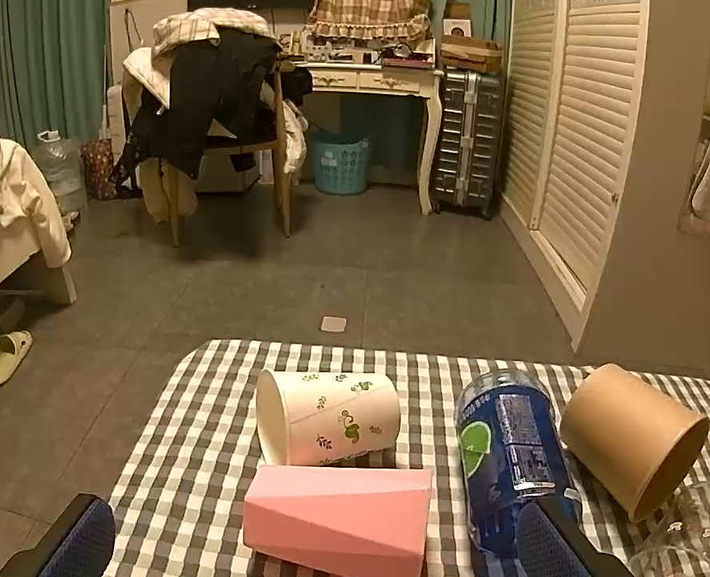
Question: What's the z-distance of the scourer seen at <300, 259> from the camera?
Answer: The camera can't see the scourer from here.

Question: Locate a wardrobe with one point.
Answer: <596, 94>

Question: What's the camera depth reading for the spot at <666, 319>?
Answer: about 126.6 centimetres

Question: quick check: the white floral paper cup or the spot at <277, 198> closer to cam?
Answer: the white floral paper cup

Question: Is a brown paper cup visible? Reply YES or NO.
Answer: YES

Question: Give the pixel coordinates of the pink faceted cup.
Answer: <341, 528>

